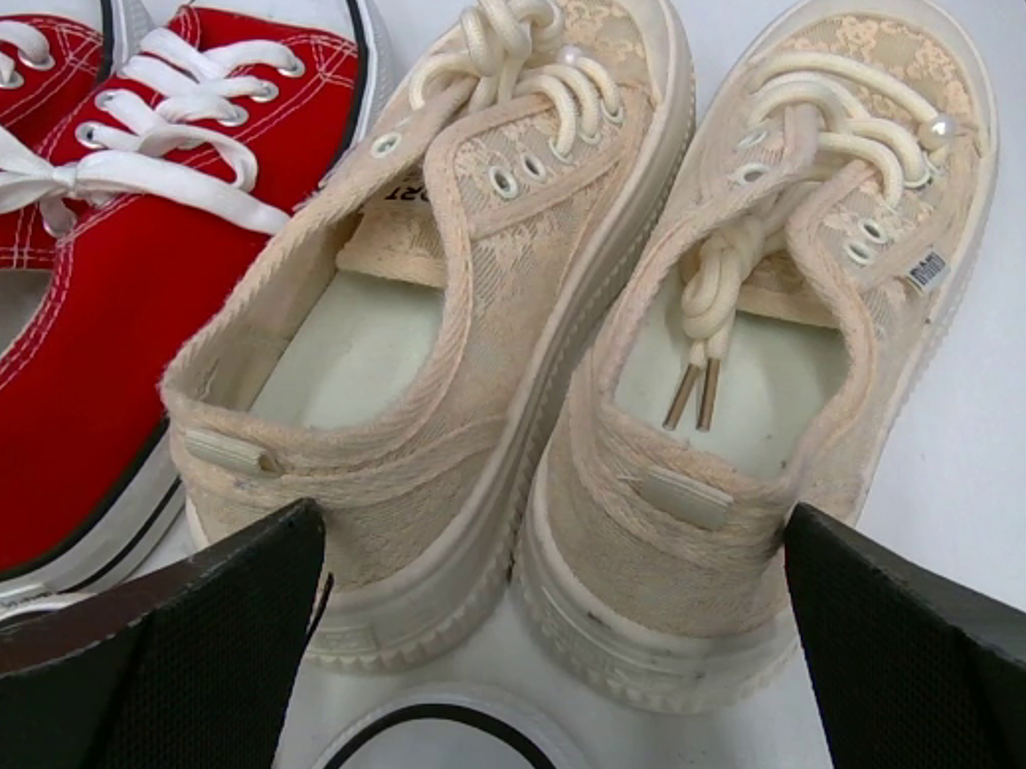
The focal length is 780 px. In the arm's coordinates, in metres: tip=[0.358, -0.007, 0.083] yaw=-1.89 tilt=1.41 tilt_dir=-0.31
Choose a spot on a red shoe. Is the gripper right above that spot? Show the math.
Red shoe: pixel (165, 178)
Where the gripper would land: (555, 568)
Error right in the picture: about -0.105 m
Error up in the picture: about 0.101 m
Picture right, in the arm's axes = (cos(yaw), sin(yaw)) = (cos(-1.89), sin(-1.89)) = (-0.314, -0.949)
Picture up, in the arm's axes = (-sin(yaw), cos(yaw)) = (0.949, -0.314)
Move = error right * picture right + error up * picture up = -0.105 * (-0.314, -0.949) + 0.101 * (0.949, -0.314) = (0.129, 0.068) m
Goal = tip + move = (0.358, -0.007) + (0.129, 0.068) = (0.487, 0.061) m
Distance to move = sqrt(0.129^2 + 0.068^2) = 0.146 m
Lined up (within 0.02 m)? 0.146 >= 0.02, so no
